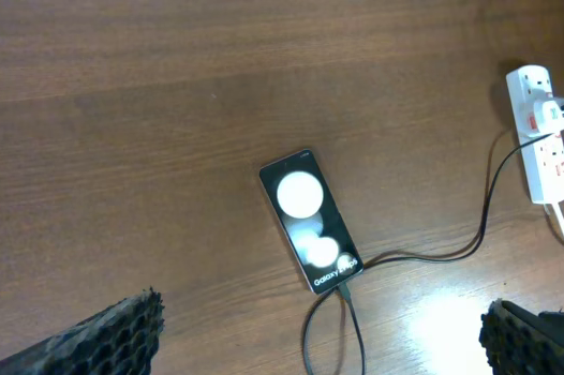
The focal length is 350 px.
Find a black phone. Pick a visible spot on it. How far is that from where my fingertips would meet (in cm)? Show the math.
Where the fingertips would meet: at (326, 316), depth: about 9.5 cm
Black phone: at (299, 194), depth: about 41.5 cm
Forward = object depth - fingertip depth = 41.5 - 9.5 = 32.0 cm
Right of the fingertips: about -3.5 cm
Down from the fingertips: about -3.3 cm
Straight-line distance = sqrt(forward^2 + right^2 + down^2) = sqrt(32.0^2 + (-3.5)^2 + (-3.3)^2) = 32.4 cm
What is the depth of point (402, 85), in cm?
47.8
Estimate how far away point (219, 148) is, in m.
0.402
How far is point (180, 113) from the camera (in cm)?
39.2
